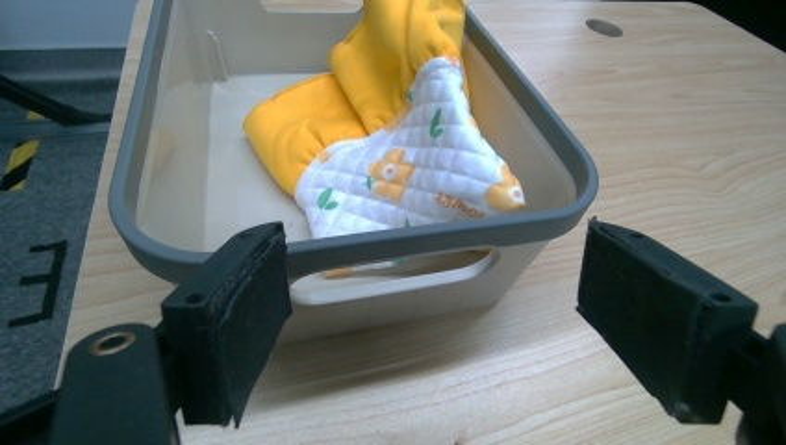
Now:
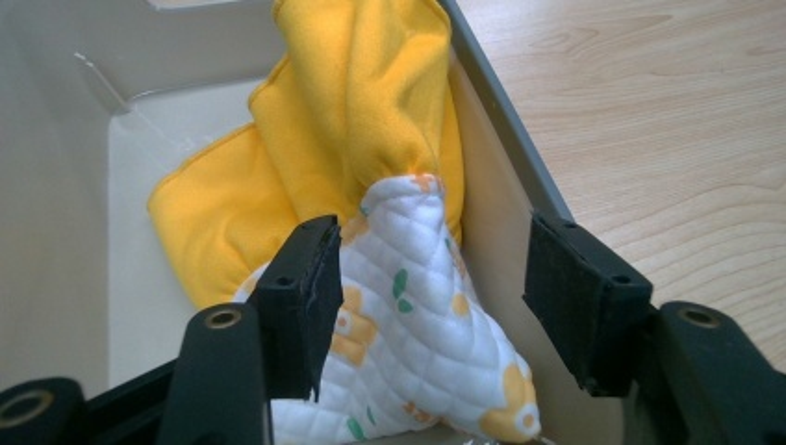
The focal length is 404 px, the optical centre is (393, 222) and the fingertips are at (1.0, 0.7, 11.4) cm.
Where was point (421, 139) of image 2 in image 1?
[452, 42]
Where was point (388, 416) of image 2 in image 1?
[422, 215]
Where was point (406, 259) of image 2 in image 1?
[441, 102]
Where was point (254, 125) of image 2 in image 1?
[330, 73]
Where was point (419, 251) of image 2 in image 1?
[449, 95]
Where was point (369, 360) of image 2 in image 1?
[409, 190]
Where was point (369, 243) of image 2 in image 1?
[413, 115]
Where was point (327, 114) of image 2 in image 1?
[393, 34]
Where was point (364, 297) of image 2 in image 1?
[406, 153]
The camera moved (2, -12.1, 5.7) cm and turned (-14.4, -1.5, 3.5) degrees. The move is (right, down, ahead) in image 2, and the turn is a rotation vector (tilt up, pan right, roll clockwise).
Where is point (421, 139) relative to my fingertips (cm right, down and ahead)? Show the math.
In image 1: (452, 42)
Lens distortion: small
With the camera's turn undone = (452, 42) rotated by (14.4, 1.5, -3.5) degrees = (457, -104)
Parallax in y = -104 - 139 = -243 px
Pixels from centre = -104 - 222 = -326 px
Depth = (focal length * move down - pixels from centre * move ahead) / parallax = (404 * (-12.1) - (-326) * 5.7) / (-243) = (-4888.4 - (-1858.2)) / (-243) = -3030.2 / (-243) = 12.5 cm
Right of the camera = (x - centre x) * depth / focal length = (421 - 393) * 12.5 / 404 = 0.9 cm
Down from the camera = (y - centre y) * depth / focal length = (139 - 222) * 12.5 / 404 = -2.6 cm
Offset = (right, down, depth) - fingertips = (0.9, -2.6, 12.5) - (1.0, 0.7, 11.4) = (-0.1, -3.3, 1.1) cm
Would closing now pinch that exact spot? no
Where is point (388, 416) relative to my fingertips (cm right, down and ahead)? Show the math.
In image 1: (422, 215)
Lens distortion: small
With the camera's turn undone = (422, 215) rotated by (14.4, 1.5, -3.5) degrees = (430, 108)
Parallax in y = 108 - 416 = -308 px
Pixels from centre = 108 - 222 = -114 px
Depth = (focal length * move down - pixels from centre * move ahead) / parallax = (404 * (-12.1) - (-114) * 5.7) / (-308) = (-4888.4 - (-649.8)) / (-308) = -4238.6 / (-308) = 13.8 cm
Right of the camera = (x - centre x) * depth / focal length = (388 - 393) * 13.8 / 404 = -0.2 cm
Down from the camera = (y - centre y) * depth / focal length = (416 - 222) * 13.8 / 404 = 6.6 cm
Offset = (right, down, depth) - fingertips = (-0.2, 6.6, 13.8) - (1.0, 0.7, 11.4) = (-1.2, 5.9, 2.4) cm
Would closing now pinch that exact spot? no
